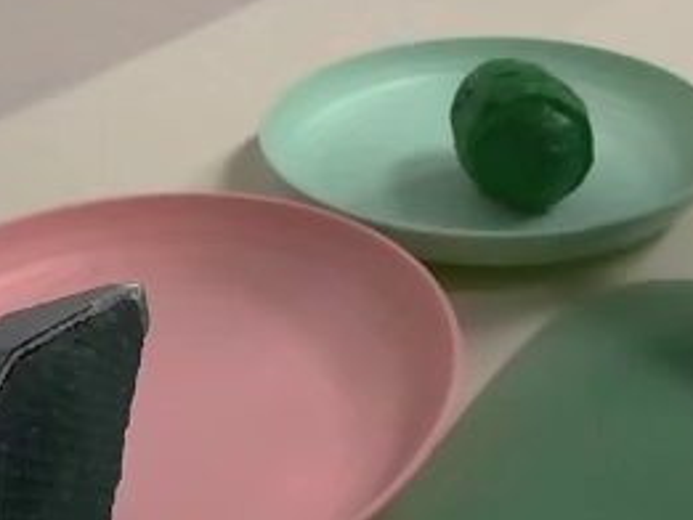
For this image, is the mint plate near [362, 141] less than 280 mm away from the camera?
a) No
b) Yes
a)
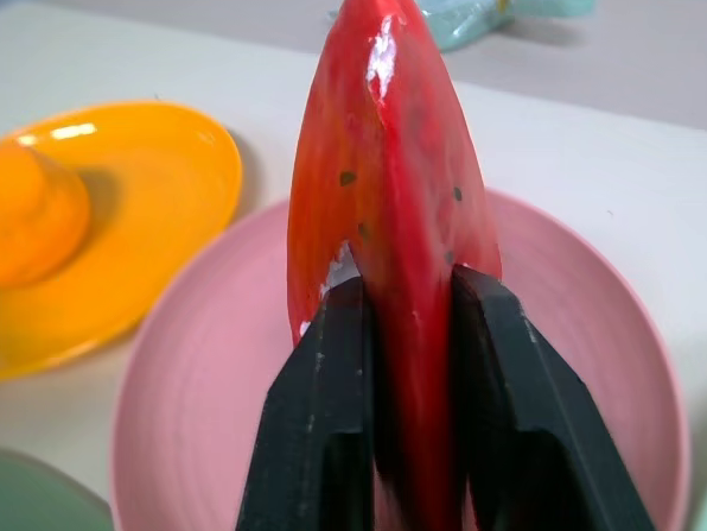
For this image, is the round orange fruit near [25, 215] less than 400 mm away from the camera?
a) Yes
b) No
a)
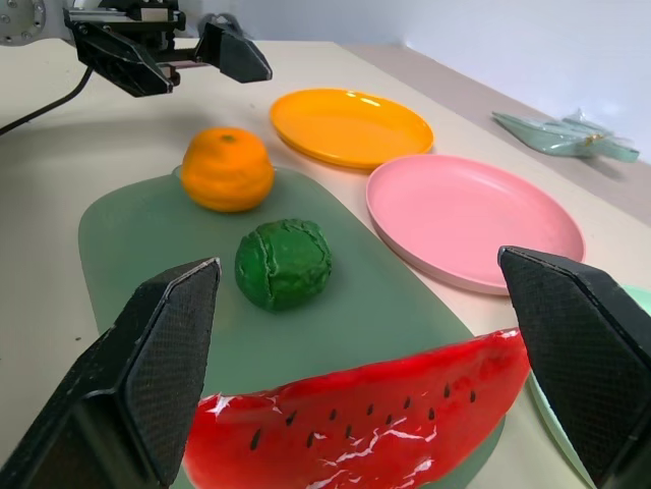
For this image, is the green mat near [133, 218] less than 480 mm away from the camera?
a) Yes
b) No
a)
